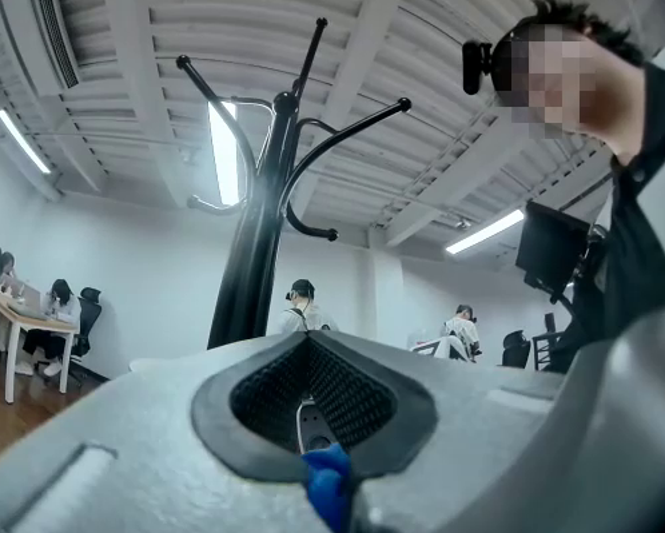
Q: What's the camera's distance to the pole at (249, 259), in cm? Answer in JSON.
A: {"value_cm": 19.1}
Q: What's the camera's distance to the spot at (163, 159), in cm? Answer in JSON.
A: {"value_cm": 153.0}
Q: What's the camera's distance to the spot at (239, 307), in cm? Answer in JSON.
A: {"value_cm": 17.5}
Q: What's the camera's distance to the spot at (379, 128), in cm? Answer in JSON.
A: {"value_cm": 164.9}
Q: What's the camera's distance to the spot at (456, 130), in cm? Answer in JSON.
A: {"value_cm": 158.4}
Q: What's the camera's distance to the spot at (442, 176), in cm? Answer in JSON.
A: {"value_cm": 213.8}
